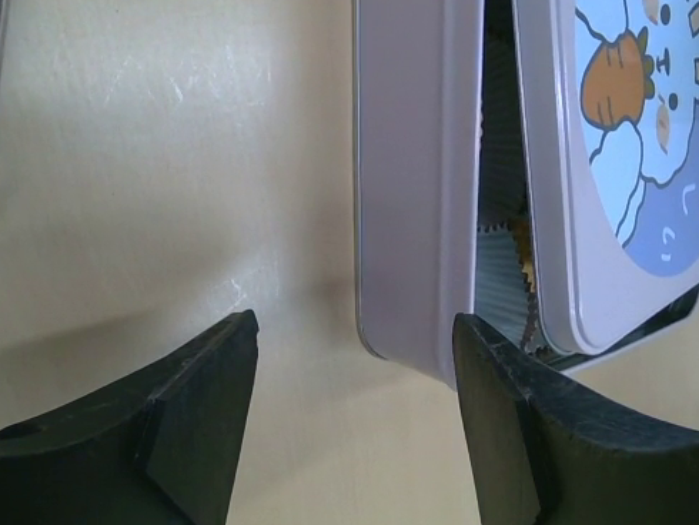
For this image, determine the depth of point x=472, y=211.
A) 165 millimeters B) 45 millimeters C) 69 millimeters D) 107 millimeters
A) 165 millimeters
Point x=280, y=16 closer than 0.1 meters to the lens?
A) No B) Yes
A) No
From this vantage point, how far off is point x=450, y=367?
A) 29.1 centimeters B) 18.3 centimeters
B) 18.3 centimeters
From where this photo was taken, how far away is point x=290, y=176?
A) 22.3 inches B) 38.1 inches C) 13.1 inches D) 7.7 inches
D) 7.7 inches
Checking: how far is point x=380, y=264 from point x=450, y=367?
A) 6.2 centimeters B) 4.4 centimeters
B) 4.4 centimeters
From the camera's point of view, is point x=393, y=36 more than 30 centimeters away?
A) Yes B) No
B) No
